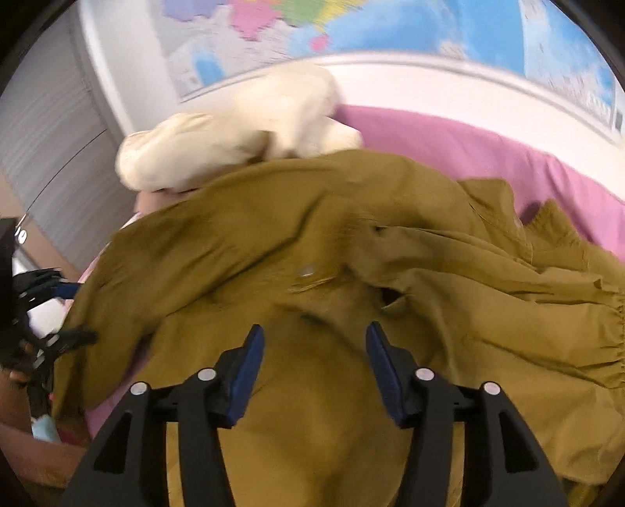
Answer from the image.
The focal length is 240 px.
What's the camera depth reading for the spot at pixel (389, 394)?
73 mm.
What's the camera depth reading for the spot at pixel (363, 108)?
292 mm.
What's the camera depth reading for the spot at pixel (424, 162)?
280 mm.
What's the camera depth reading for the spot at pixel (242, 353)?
85 mm.
